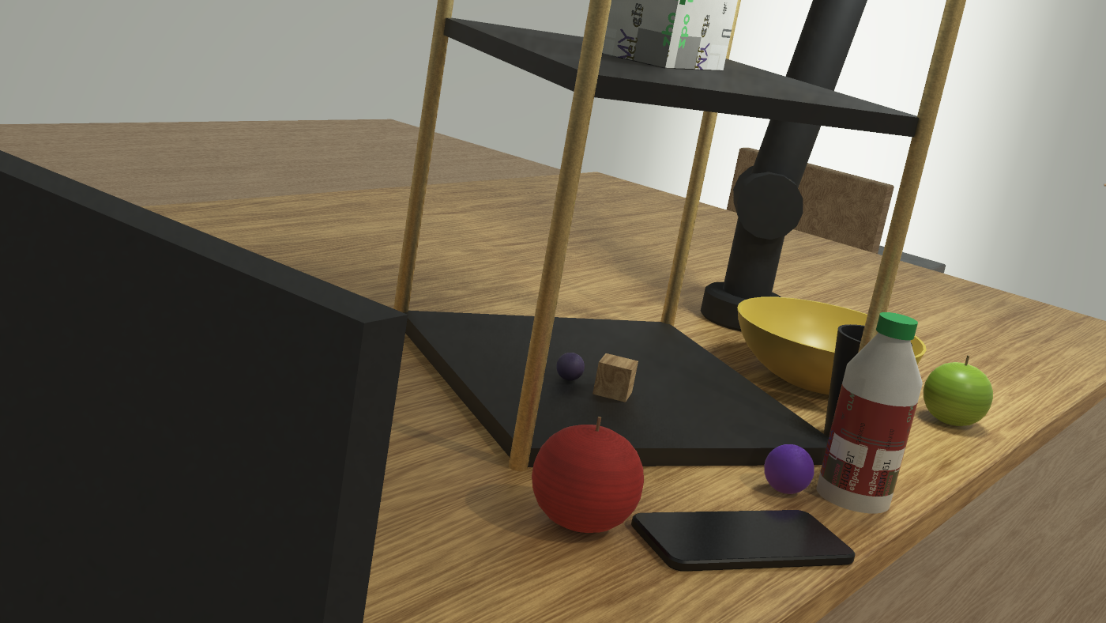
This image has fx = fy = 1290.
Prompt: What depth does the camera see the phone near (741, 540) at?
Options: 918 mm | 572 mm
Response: 918 mm

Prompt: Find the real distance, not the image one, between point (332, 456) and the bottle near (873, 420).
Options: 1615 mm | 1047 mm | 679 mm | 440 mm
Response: 679 mm

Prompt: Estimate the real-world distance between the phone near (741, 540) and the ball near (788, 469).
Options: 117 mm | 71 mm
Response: 117 mm

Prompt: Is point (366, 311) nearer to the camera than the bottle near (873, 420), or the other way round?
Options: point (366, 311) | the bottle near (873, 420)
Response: point (366, 311)

